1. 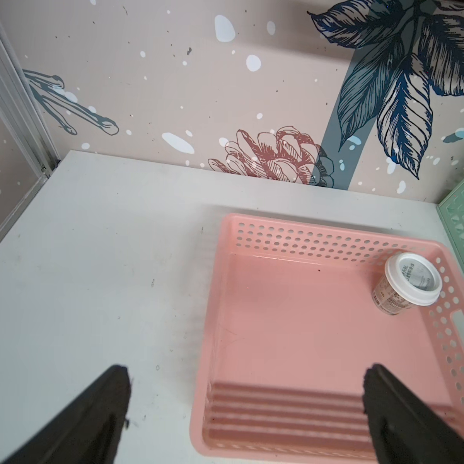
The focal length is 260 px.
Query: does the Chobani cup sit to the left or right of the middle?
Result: right
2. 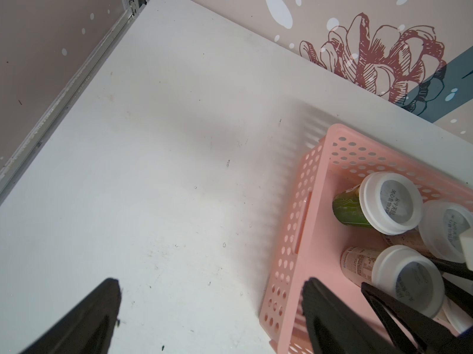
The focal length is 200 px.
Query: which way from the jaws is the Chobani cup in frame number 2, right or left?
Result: right
